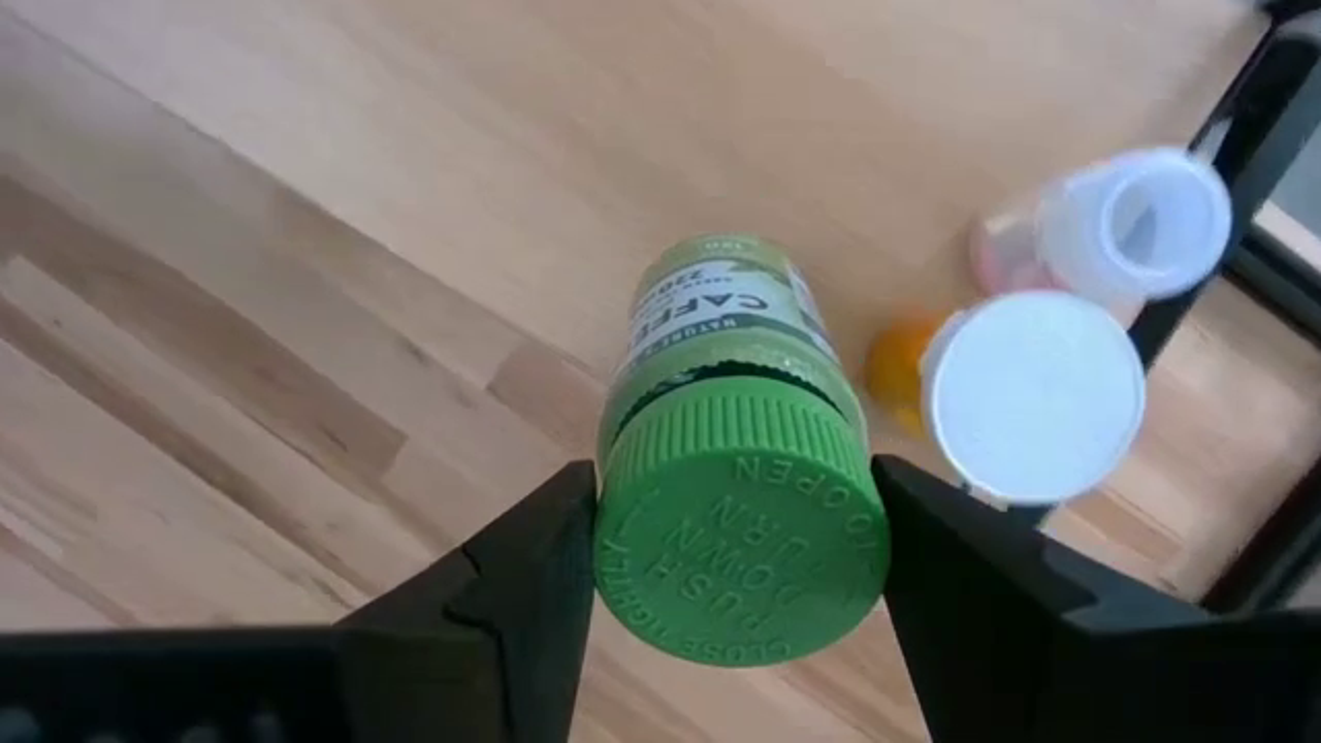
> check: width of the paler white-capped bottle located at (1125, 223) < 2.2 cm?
No.
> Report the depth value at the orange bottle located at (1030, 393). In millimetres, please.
139 mm.
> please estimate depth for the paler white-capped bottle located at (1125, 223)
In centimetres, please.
14.3 cm.
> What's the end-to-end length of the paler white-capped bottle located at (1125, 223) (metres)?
0.066 m.
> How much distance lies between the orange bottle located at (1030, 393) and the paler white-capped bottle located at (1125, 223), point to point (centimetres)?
4.3 cm.
